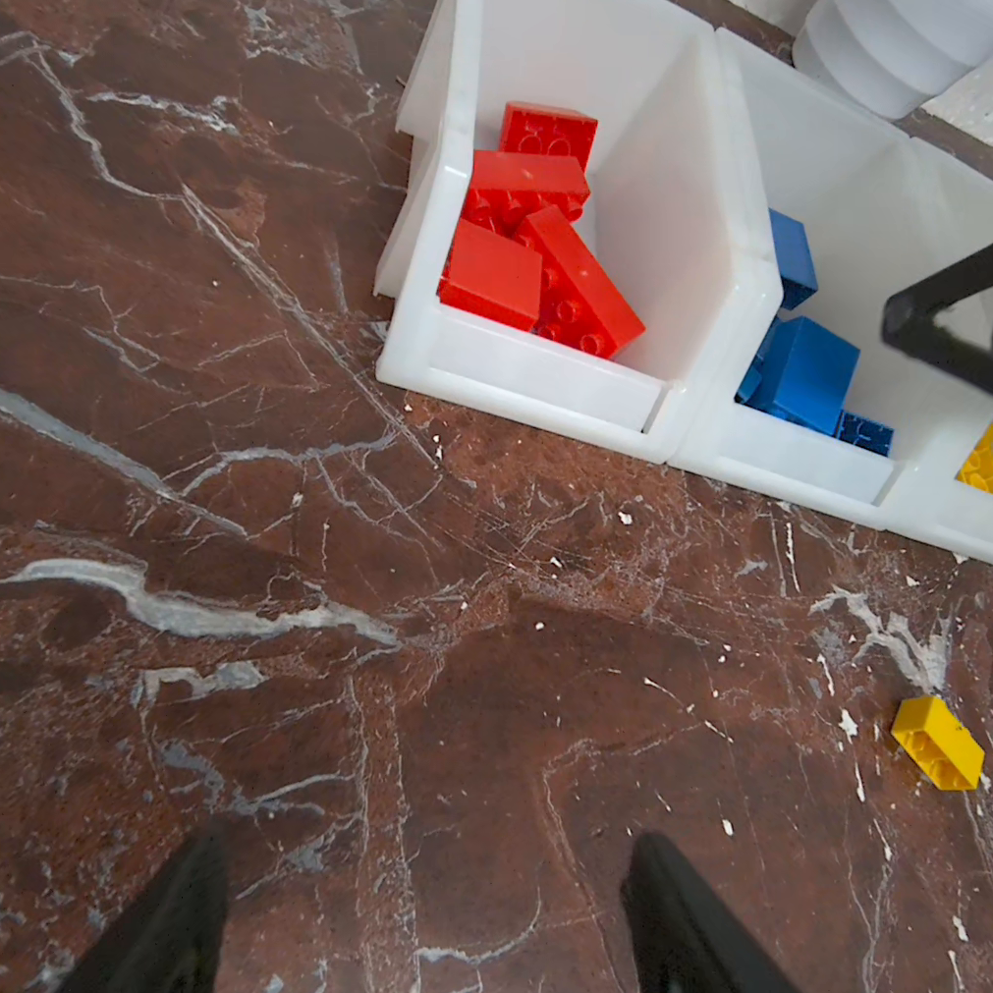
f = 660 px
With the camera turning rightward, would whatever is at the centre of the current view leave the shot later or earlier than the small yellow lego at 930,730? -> earlier
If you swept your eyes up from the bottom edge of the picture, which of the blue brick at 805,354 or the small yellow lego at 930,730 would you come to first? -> the small yellow lego
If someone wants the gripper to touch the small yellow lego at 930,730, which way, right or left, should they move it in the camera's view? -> right
